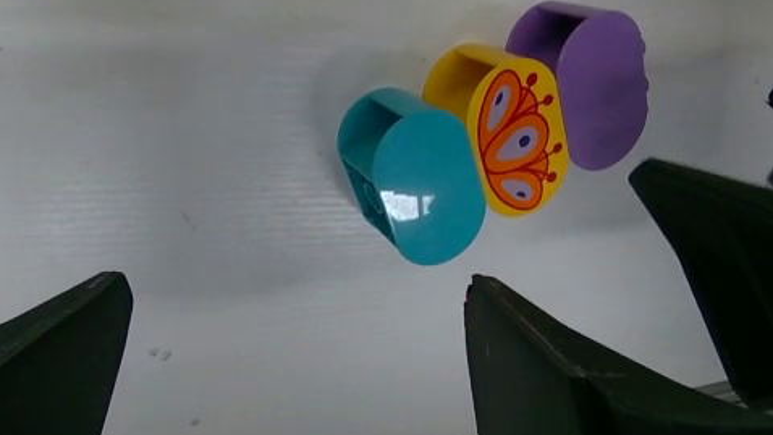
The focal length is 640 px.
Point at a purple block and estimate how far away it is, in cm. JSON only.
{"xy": [591, 47], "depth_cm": 22.4}
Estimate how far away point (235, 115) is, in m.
0.221
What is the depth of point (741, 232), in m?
0.177
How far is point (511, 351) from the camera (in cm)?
10.7
